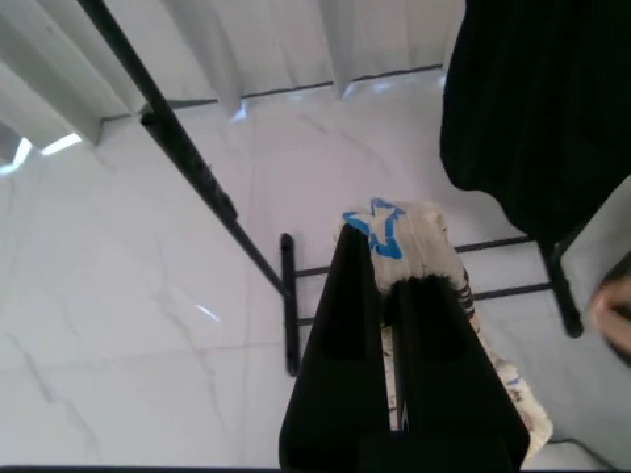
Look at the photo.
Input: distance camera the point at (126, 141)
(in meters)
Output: Roughly 1.603 m.
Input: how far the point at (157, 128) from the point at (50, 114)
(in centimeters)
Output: Approximately 122.1 cm.
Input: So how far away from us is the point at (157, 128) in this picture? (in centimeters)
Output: About 56.7 cm.
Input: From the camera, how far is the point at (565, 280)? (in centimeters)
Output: About 106.3 cm.
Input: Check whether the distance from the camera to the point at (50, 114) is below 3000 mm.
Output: yes
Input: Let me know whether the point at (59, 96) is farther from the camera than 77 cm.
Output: yes
